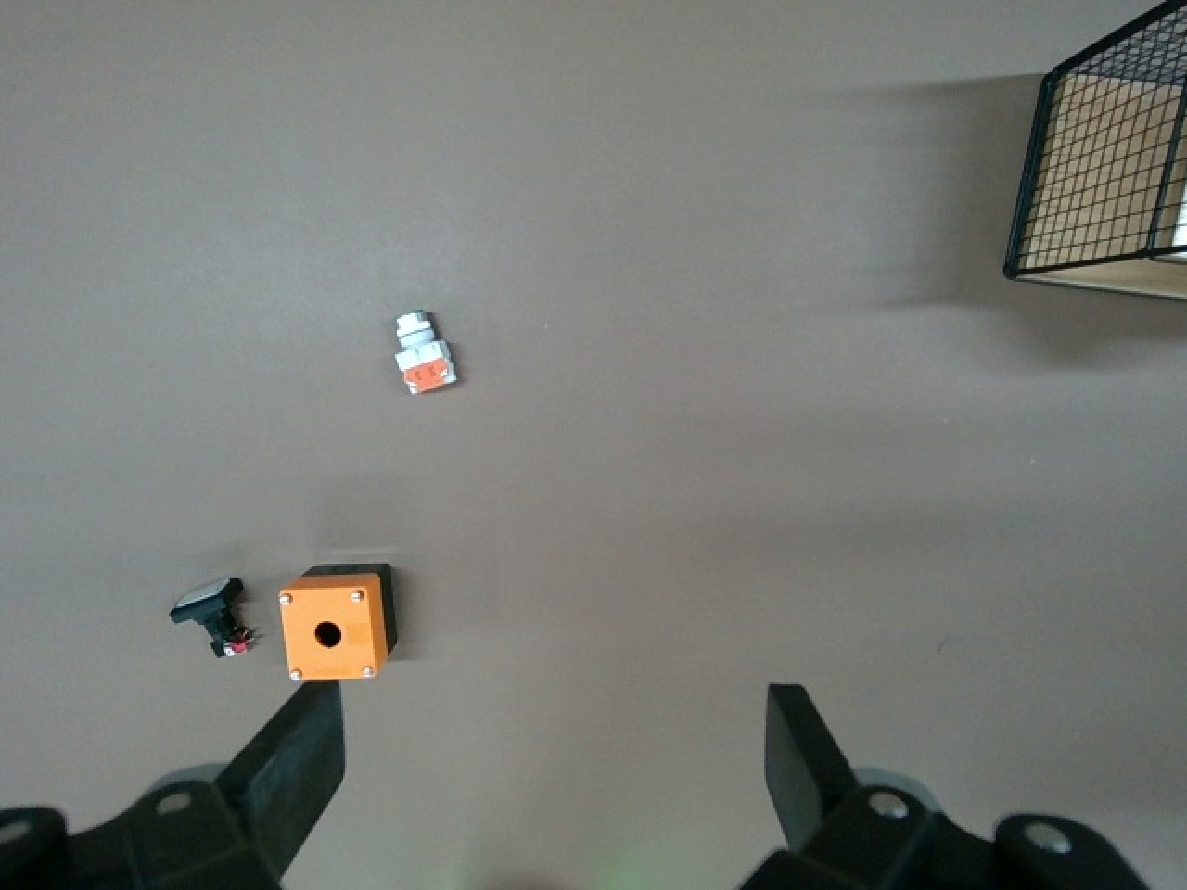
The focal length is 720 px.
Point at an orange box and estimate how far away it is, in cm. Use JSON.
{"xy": [340, 607], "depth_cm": 56.8}
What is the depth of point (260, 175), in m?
0.574
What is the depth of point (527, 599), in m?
0.632
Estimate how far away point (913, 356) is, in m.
0.598
